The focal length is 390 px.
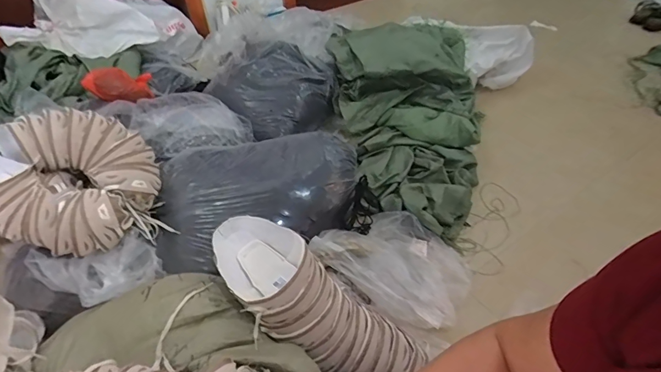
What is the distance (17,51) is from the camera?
1.435m

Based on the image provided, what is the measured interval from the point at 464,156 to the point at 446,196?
222 mm

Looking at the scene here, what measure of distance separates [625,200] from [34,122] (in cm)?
168.3

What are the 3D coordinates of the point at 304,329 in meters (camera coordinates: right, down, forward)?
(-0.047, 0.260, 0.700)

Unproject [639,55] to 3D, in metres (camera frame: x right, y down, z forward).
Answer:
(1.771, -0.748, 2.212)

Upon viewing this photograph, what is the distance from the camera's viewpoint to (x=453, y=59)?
1.465 meters

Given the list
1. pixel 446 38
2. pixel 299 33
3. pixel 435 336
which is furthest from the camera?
pixel 446 38

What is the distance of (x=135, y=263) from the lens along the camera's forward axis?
932mm

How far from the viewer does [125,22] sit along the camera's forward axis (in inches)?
63.99

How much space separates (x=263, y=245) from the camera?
79.9cm

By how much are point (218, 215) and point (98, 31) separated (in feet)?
3.909

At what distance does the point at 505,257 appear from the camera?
1072mm

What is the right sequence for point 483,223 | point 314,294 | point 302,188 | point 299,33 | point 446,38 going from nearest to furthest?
point 314,294 < point 302,188 < point 483,223 < point 299,33 < point 446,38

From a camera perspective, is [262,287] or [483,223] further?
[483,223]

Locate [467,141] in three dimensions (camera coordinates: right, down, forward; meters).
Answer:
(0.453, -0.149, 1.281)

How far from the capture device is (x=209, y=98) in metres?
1.324

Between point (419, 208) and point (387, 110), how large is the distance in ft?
1.649

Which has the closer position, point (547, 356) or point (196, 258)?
point (547, 356)

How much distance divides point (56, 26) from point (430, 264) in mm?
1759

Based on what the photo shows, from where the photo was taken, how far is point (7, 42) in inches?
56.42

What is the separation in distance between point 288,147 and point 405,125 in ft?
1.513

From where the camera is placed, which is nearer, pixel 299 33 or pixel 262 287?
pixel 262 287

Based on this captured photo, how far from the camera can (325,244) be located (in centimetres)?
97.6
